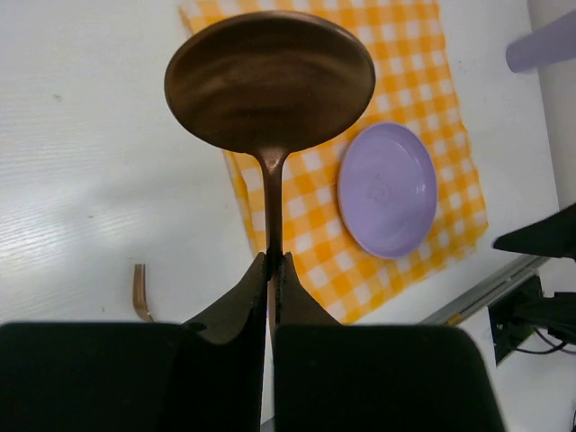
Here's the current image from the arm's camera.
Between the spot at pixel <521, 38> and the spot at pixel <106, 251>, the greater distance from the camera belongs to the spot at pixel <521, 38>.
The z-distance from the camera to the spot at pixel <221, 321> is 79 millimeters.
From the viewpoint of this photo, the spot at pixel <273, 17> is 102 millimeters away.
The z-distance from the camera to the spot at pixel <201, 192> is 400 millimeters.
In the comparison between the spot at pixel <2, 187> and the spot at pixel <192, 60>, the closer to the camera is the spot at pixel <192, 60>.
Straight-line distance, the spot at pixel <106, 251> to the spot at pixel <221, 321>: 318 millimeters.
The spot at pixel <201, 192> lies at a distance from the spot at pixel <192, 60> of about 299 millimeters.
